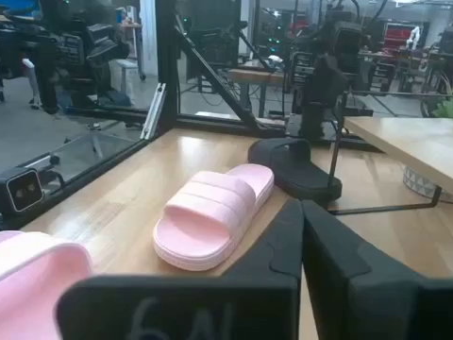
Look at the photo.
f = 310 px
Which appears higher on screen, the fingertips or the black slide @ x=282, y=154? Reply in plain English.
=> In the shot, the black slide @ x=282, y=154 appears higher than the fingertips.
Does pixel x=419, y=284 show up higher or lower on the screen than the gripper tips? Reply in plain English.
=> In the picture, pixel x=419, y=284 appears lower than the gripper tips.
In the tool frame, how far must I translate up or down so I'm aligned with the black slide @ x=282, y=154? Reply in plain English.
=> For the arm to point straight at the black slide @ x=282, y=154, its up/down shift in the gripper's own frame is 10.9 cm down.
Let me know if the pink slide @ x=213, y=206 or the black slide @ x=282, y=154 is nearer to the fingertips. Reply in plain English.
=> Of the two candidates, the pink slide @ x=213, y=206 and the black slide @ x=282, y=154, the one nearest the TCP is the pink slide.
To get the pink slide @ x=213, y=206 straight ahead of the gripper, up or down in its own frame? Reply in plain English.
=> In the gripper's frame, pointing straight at the pink slide @ x=213, y=206 requires the gripper to move down.
